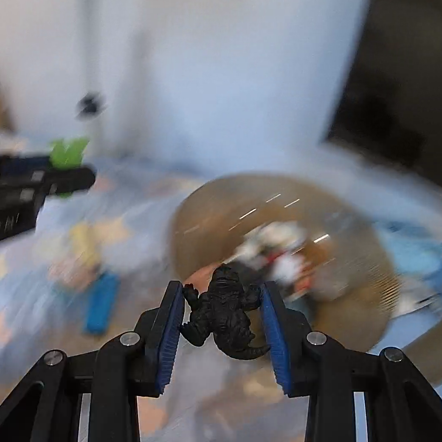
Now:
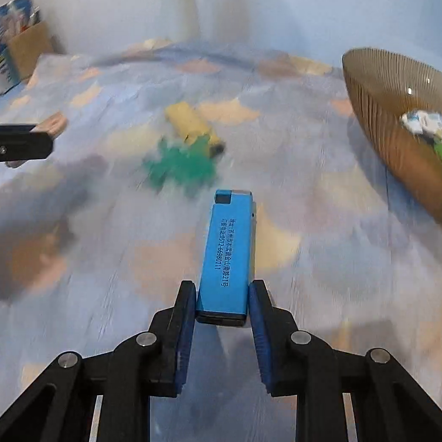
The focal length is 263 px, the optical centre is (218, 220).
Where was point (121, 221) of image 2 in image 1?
[39, 312]
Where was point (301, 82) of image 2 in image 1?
[175, 199]
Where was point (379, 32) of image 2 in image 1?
[258, 142]
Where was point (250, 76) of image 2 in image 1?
[136, 194]
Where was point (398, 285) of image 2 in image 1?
[188, 368]
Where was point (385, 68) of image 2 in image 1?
[240, 190]
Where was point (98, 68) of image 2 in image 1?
hidden
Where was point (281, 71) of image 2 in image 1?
[162, 189]
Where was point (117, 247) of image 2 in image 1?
[37, 327]
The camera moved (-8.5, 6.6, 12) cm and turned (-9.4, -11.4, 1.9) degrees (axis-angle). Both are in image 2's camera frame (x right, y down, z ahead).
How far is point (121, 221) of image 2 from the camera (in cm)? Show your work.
In image 1: (39, 312)
Lens distortion: too large to triangulate
Depth by eye: about 16.3 cm
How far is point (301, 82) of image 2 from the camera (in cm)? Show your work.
In image 1: (175, 199)
Lens distortion: too large to triangulate
Depth by eye: about 26.3 cm
